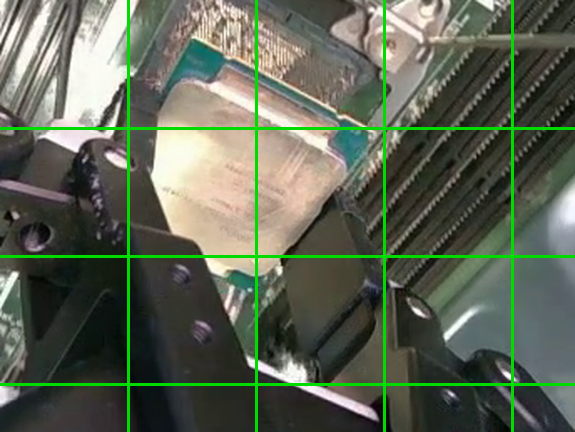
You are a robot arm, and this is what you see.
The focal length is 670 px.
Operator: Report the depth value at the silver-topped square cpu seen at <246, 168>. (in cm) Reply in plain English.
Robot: It's about 14.2 centimetres away.
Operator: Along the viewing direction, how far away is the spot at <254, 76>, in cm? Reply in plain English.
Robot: Close to 13.6 centimetres.
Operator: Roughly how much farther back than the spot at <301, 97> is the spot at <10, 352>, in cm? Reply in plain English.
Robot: It's 6.9 centimetres farther away.
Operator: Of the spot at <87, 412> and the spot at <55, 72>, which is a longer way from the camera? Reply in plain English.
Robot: The spot at <55, 72>, by depth.
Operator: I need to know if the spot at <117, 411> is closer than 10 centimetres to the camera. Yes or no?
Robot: yes
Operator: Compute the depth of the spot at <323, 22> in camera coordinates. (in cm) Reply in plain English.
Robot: 16.2 centimetres from the camera.
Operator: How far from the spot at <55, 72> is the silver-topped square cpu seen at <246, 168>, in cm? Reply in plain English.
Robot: The distance is about 6.0 centimetres.
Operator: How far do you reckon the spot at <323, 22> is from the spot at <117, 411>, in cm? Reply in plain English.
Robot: Straight line: 11.8 centimetres.
